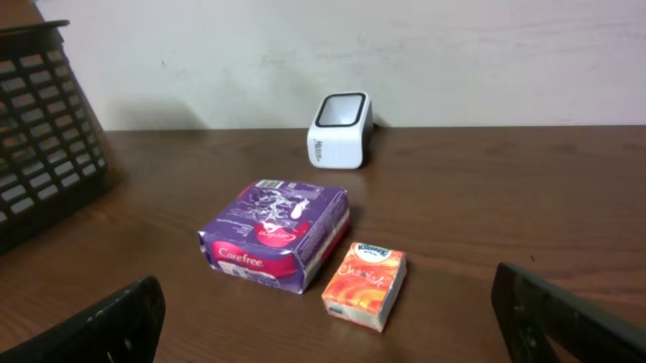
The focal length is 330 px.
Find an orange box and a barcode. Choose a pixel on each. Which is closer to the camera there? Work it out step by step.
Orange box: at (359, 293), depth ≈ 27.0 cm
Barcode: at (265, 183), depth ≈ 39.8 cm
Comparison: 27.0 < 39.8
Closer to the camera: orange box
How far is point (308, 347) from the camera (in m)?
0.266
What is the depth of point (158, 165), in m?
0.658
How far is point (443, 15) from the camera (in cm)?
49.6
